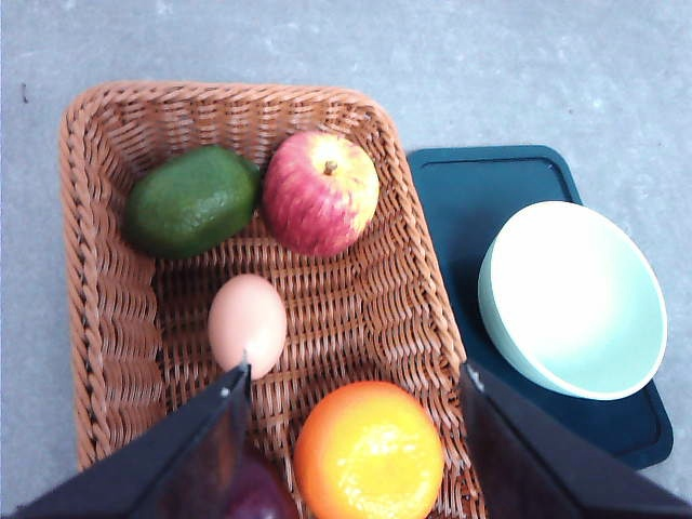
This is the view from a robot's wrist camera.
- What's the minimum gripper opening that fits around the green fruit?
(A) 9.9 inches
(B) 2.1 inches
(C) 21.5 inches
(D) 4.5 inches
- (B)
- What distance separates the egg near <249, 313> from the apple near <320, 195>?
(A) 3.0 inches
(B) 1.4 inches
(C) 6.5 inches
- (A)
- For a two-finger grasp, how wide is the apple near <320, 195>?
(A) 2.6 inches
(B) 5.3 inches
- (A)
